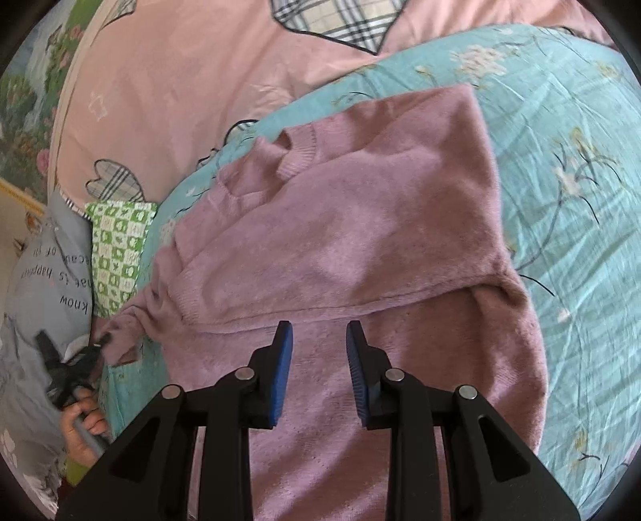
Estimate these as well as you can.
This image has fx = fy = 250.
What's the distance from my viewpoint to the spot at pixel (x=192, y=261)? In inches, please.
The spot at pixel (x=192, y=261) lies at roughly 12.3 in from the camera.
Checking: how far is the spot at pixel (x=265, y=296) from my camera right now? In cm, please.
In camera coordinates, the spot at pixel (x=265, y=296) has a depth of 23.8 cm.
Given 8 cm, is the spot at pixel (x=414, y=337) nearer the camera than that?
No
